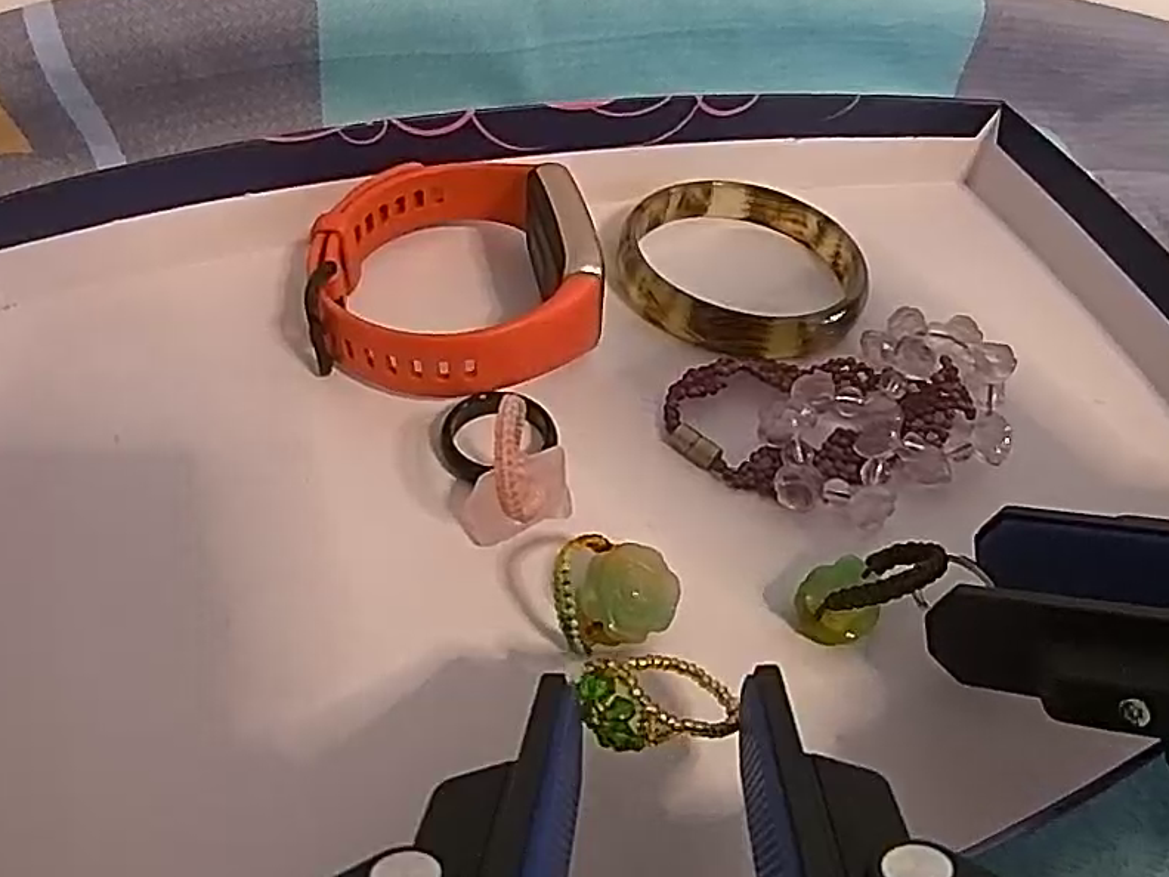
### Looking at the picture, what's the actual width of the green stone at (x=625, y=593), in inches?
0.7 inches

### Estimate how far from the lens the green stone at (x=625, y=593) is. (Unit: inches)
5.7 inches

